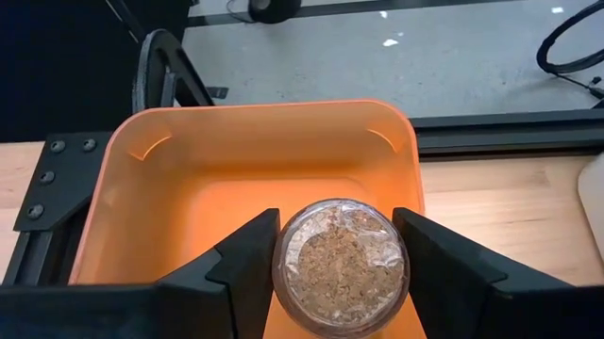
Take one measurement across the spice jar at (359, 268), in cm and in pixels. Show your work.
Actual size ≈ 3.7 cm
Edge pixels: (273, 268), (409, 268)
Size in the image = 409 - 273 = 136 px
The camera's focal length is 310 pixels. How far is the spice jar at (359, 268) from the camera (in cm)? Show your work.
Depth = focal length × actual size / size in the image = 310 × 3.7 / 136 = 8.4 cm
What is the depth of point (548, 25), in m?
1.239
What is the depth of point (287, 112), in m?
0.136
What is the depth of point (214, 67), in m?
1.321
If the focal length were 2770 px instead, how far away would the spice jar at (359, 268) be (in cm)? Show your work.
Depth = focal length × actual size / size in the image = 2770 × 3.7 / 136 = 75.4 cm
